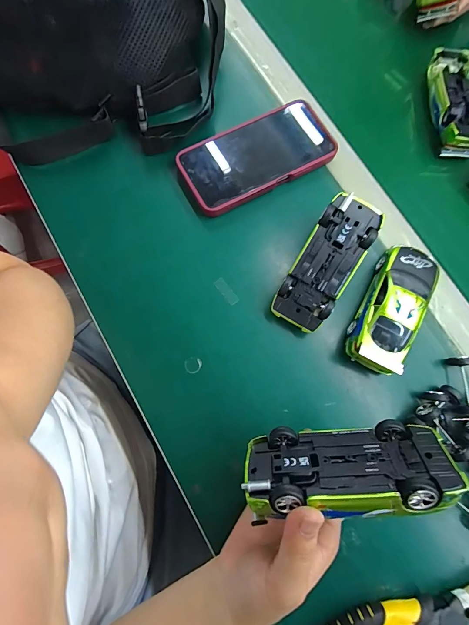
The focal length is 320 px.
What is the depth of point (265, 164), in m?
0.34
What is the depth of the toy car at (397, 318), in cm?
30.5
